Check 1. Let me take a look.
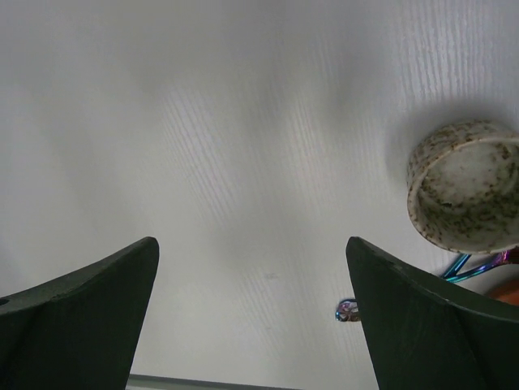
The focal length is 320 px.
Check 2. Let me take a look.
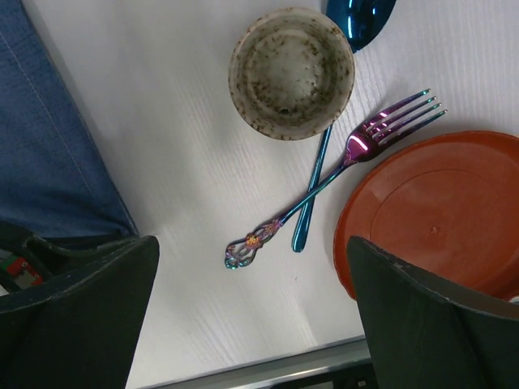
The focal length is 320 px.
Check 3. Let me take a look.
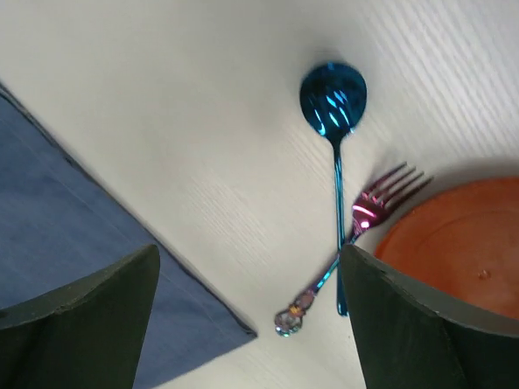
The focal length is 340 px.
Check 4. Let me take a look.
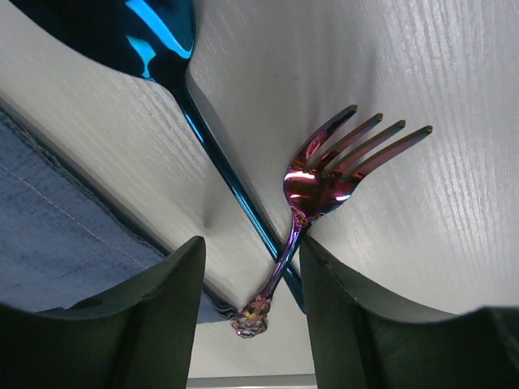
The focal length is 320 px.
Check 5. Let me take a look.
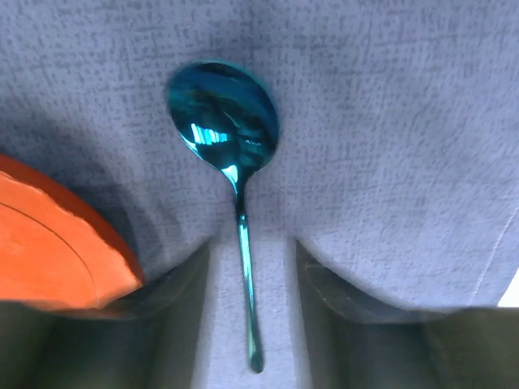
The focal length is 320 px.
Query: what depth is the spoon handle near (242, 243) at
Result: 154 mm.
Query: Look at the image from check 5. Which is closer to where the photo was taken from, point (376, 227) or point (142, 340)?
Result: Point (142, 340).
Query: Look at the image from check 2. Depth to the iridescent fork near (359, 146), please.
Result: 232 mm.
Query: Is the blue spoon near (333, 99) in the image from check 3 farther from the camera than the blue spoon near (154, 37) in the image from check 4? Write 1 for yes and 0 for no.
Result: 1
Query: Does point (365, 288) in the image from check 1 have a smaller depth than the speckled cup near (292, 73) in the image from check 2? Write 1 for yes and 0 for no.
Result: 1
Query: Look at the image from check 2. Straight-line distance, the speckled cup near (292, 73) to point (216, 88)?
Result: 53 mm.
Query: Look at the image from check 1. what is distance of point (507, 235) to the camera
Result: 175 mm.
